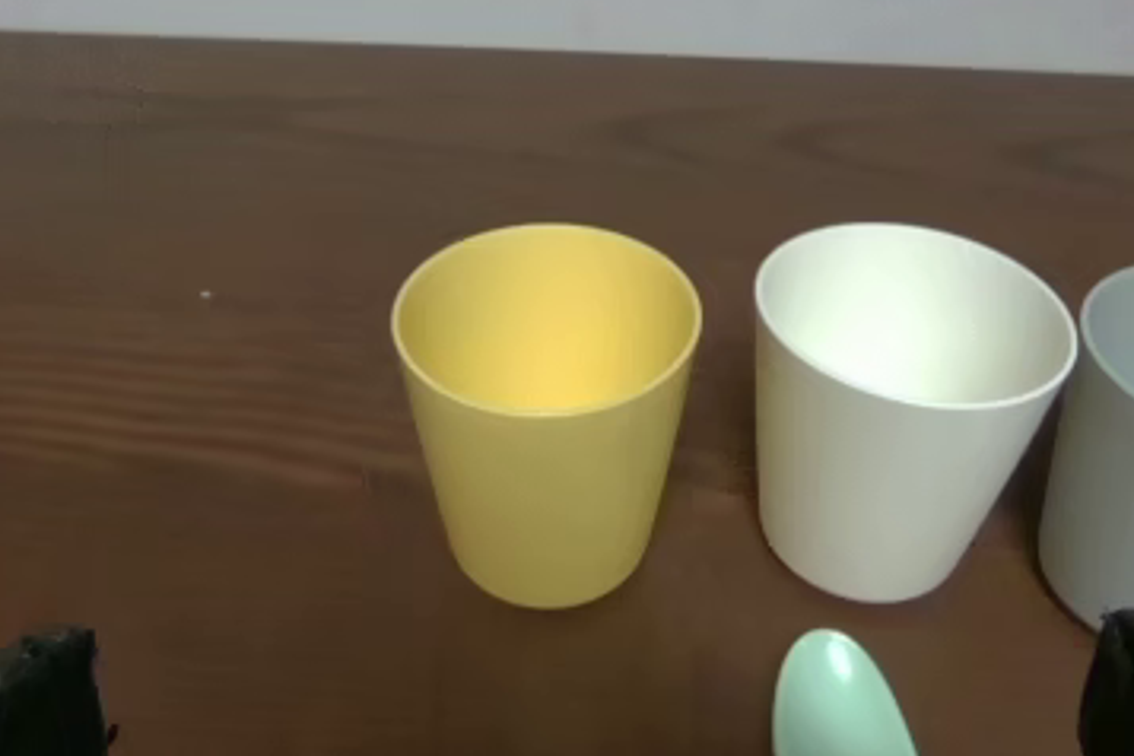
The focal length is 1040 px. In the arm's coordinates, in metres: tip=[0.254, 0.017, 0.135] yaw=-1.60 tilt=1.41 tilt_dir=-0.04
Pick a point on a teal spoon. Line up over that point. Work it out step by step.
Teal spoon: at (843, 748)
Going straight down, the gripper lands: below the picture
Error right in the picture ≈ 0.069 m
Error up in the picture ≈ 0.077 m
Picture right, in the arm's axes = (cos(yaw), sin(yaw)) = (cos(-1.60), sin(-1.60)) = (-0.029, -1.000)
Picture up, in the arm's axes = (-sin(yaw), cos(yaw)) = (1.000, -0.029)
Move = error right × picture right + error up × picture up = 0.069 × (-0.029, -1.000) + 0.077 × (1.000, -0.029) = (0.075, -0.071) m
New position = tip + move = (0.254, 0.017) + (0.075, -0.071) = (0.329, -0.054) m
Distance to move = √(0.075² + (-0.071)²) = 0.103 m
Lined up already (within 0.02 m)? 0.103 ≥ 0.02, so no
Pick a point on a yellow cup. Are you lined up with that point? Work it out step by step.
Yellow cup: at (547, 309)
Going straight down, the gripper lands: below the picture
Error right in the picture ≈ -0.003 m
Error up in the picture ≈ 0.179 m
Picture right, in the arm's axes = (cos(yaw), sin(yaw)) = (cos(-1.60), sin(-1.60)) = (-0.029, -1.000)
Picture up, in the arm's axes = (-sin(yaw), cos(yaw)) = (1.000, -0.029)
Move = error right × picture right + error up × picture up = -0.003 × (-0.029, -1.000) + 0.179 × (1.000, -0.029) = (0.179, -0.002) m
New position = tip + move = (0.254, 0.017) + (0.179, -0.002) = (0.433, 0.015) m
Distance to move = √(0.179² + (-0.002)²) = 0.179 m
Lined up (within 0.02 m)? 0.179 ≥ 0.02, so no
